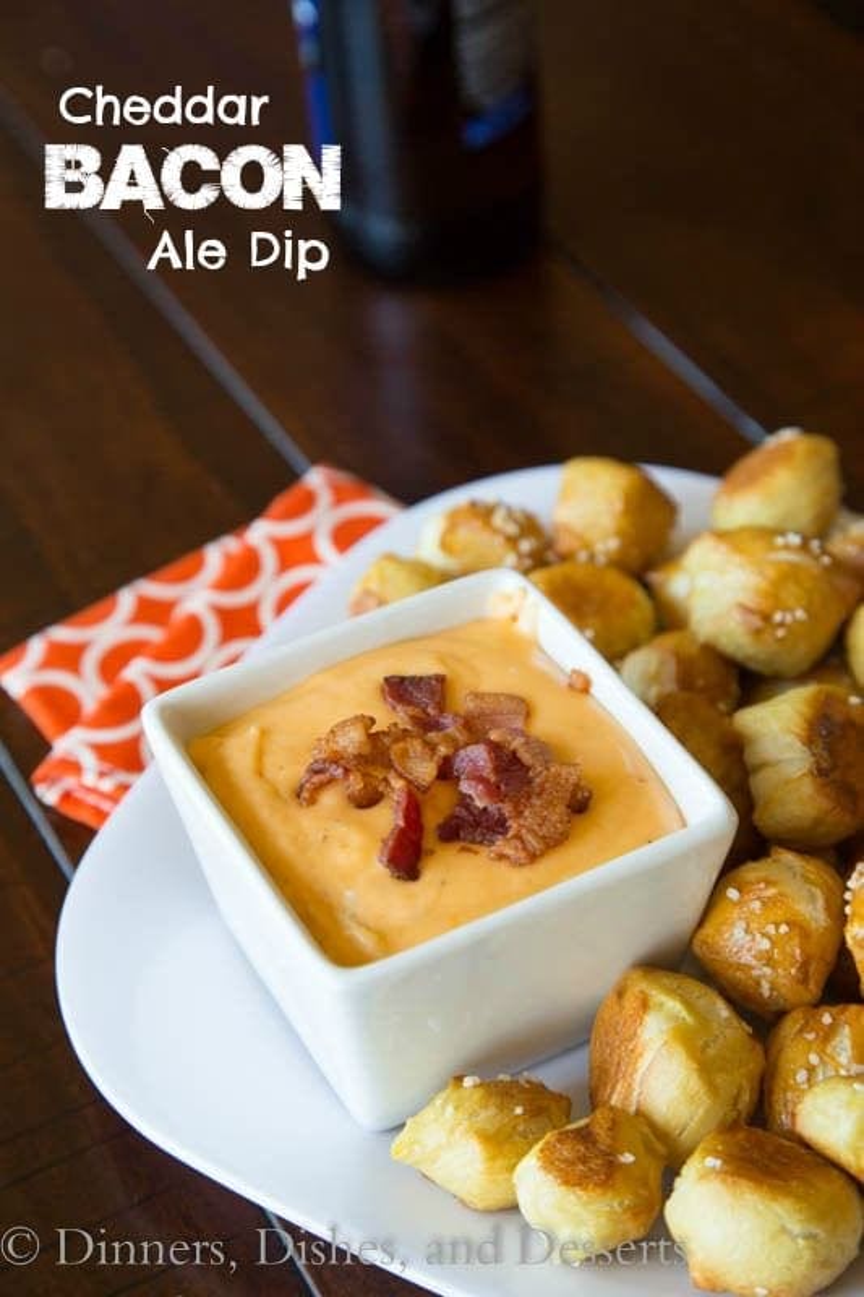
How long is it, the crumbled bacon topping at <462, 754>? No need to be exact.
around 69 millimetres
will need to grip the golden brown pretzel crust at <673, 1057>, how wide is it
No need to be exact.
around 37 millimetres
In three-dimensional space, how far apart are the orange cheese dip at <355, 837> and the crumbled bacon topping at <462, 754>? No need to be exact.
around 36 millimetres
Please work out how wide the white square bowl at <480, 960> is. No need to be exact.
around 137 millimetres
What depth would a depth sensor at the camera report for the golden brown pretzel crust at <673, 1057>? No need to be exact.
around 671 millimetres
